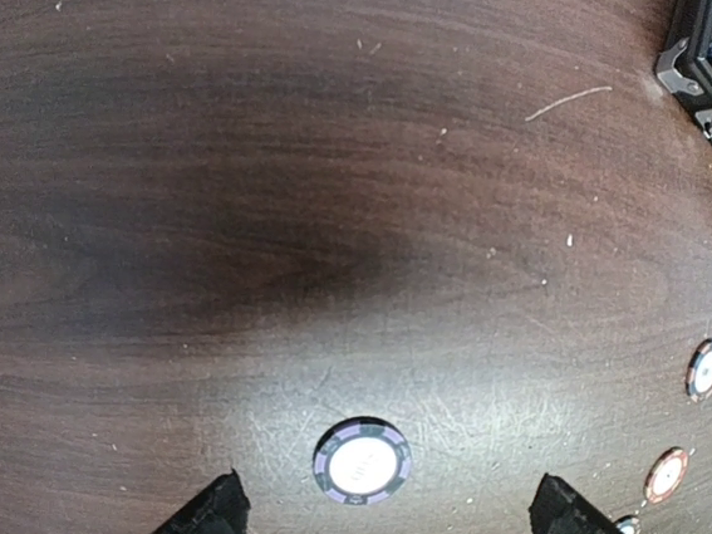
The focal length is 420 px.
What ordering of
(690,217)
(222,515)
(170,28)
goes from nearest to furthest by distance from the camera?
(222,515) → (170,28) → (690,217)

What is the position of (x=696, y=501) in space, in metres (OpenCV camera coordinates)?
(0.260, 0.180, 0.215)

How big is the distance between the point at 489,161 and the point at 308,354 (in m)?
0.10

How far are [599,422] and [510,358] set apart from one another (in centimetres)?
7.3

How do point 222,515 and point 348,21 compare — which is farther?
point 348,21

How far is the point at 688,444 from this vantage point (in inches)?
7.89

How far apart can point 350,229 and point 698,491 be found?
0.32 metres

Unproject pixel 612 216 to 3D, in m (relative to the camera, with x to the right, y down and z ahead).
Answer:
(0.115, -0.024, 0.166)

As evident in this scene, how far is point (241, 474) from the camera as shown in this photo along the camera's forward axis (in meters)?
0.15

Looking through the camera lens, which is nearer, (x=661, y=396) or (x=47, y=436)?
(x=47, y=436)

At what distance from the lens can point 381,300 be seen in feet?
0.50

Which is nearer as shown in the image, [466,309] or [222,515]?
[222,515]

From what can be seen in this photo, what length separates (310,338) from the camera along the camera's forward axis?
14.8 cm

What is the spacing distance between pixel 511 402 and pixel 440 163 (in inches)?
4.10

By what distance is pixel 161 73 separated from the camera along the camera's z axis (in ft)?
0.42

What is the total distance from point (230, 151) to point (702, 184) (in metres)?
0.24

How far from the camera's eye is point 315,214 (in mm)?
144

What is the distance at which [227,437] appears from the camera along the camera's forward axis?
0.15m

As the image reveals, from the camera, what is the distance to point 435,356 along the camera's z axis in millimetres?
158

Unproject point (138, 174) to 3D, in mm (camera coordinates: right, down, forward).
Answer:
(-75, -32, 131)

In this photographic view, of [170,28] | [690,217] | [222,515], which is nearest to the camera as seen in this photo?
[222,515]

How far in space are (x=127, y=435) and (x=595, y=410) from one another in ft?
0.69

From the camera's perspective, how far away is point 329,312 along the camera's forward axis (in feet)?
0.49
